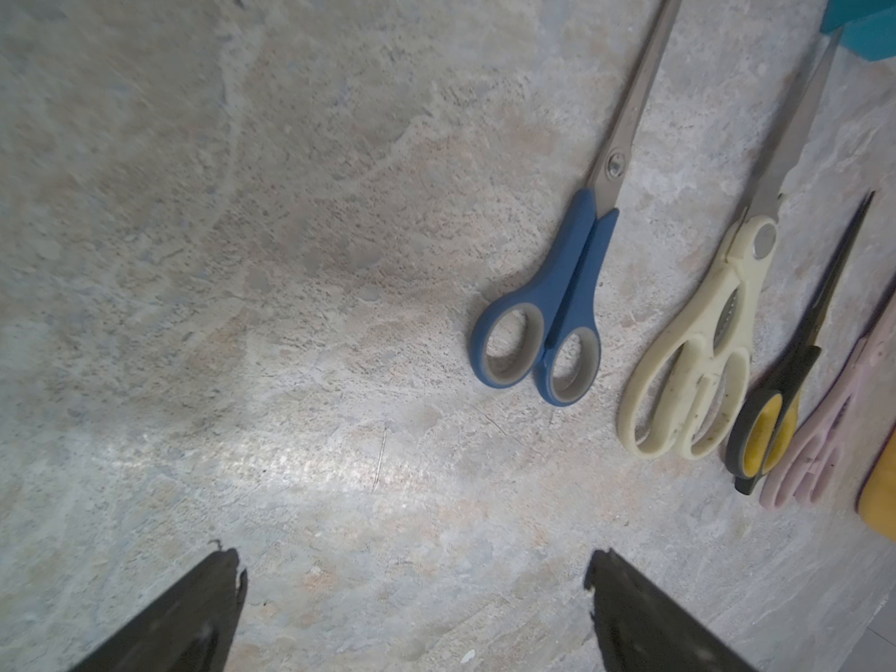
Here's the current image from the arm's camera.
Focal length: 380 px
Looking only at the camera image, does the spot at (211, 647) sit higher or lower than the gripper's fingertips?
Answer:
lower
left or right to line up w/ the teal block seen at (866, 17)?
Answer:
right
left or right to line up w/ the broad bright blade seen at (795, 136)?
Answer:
right
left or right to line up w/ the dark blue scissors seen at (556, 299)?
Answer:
right
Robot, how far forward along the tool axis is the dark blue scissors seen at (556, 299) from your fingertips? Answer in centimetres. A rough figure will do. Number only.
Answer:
8
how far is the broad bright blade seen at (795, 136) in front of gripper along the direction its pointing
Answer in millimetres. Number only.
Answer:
134
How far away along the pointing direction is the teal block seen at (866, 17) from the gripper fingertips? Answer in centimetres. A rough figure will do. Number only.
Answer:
14
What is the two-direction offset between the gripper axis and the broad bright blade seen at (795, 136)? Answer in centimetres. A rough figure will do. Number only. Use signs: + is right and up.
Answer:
(17, 9)
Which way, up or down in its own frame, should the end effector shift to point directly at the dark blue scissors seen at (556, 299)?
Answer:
up
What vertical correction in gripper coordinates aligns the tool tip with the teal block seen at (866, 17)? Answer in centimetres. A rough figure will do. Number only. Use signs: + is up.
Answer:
13
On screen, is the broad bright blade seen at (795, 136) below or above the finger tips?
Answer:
above
